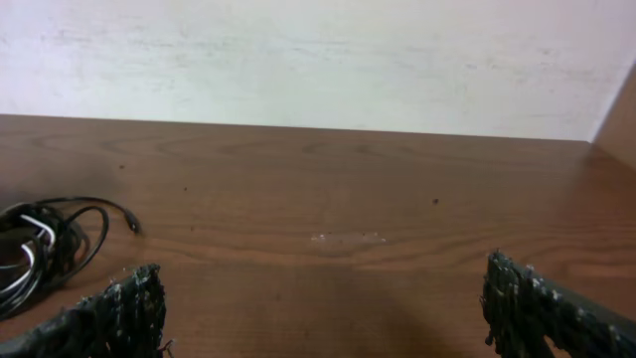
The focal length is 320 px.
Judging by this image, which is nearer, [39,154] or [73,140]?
[39,154]

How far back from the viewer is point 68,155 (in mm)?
482

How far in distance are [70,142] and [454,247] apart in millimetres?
588

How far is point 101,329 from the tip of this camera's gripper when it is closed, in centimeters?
5.3

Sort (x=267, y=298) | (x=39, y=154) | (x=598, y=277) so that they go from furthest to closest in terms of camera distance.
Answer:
(x=39, y=154) > (x=598, y=277) > (x=267, y=298)

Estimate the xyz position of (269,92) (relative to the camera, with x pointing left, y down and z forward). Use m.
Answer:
(0.080, -0.149, 0.570)

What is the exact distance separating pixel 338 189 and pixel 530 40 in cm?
41.3

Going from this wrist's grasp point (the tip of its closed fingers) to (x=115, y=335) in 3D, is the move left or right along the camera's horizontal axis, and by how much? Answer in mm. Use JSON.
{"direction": "left", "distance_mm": 47}

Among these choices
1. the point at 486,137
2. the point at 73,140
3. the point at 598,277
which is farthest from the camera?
the point at 486,137

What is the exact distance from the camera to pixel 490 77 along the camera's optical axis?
1.816 feet

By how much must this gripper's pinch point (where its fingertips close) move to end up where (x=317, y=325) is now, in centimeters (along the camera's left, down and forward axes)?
(-0.2, 8.7, 17.0)

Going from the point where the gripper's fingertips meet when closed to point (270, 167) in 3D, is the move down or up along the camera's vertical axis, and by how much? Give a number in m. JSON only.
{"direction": "up", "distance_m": 0.050}

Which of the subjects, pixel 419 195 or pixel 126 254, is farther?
pixel 419 195

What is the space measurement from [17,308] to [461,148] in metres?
0.602

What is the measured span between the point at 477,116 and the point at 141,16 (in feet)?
1.963

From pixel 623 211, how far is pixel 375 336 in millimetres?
399

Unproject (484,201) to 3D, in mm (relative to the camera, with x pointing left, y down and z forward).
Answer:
(-224, 31, 425)

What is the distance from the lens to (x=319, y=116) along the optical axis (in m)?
0.592

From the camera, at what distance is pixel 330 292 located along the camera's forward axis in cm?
29.2

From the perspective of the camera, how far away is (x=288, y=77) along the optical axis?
21.86 inches

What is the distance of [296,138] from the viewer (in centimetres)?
56.2

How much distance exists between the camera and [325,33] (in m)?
0.520

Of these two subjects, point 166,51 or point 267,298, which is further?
point 166,51

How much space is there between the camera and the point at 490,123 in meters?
0.596

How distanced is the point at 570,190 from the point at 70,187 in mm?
684

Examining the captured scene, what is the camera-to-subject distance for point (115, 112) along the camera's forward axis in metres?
0.590

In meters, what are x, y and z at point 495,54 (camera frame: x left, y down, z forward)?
(-0.302, -0.206, 0.535)
